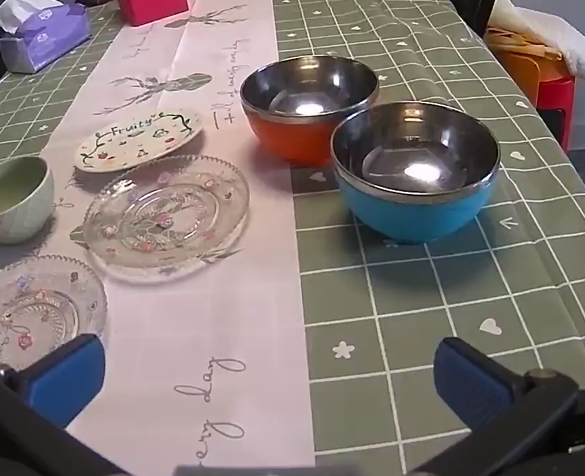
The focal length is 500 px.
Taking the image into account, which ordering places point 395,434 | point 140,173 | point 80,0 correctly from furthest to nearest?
point 80,0
point 140,173
point 395,434

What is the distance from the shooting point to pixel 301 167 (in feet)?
1.591

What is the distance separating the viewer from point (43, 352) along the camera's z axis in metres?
0.346

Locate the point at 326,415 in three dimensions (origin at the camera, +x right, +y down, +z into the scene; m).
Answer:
(0.021, 0.107, 0.295)

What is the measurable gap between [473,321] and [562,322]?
0.067 m

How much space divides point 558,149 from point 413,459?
1.173 ft

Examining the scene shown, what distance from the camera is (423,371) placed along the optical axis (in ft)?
1.019

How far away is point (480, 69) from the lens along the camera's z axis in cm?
61.2

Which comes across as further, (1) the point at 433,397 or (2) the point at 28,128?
(2) the point at 28,128

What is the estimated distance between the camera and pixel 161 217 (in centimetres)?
44.7

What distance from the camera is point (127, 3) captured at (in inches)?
34.41

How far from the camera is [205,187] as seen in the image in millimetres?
474

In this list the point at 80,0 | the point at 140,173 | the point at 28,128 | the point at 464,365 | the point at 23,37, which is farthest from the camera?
the point at 80,0

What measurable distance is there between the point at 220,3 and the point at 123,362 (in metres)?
0.819

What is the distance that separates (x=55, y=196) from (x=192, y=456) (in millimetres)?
335

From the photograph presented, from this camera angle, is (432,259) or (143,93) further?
(143,93)

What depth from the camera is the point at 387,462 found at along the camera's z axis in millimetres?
268

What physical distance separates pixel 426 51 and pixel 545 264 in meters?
0.406

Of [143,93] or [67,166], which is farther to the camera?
[143,93]

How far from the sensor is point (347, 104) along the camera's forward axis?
1.571 ft

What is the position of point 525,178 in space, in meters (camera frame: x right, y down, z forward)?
(0.216, -0.053, 0.439)

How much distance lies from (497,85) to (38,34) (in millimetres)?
745

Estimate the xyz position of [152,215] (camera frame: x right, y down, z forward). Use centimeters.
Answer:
(-12.7, -2.0, 45.4)
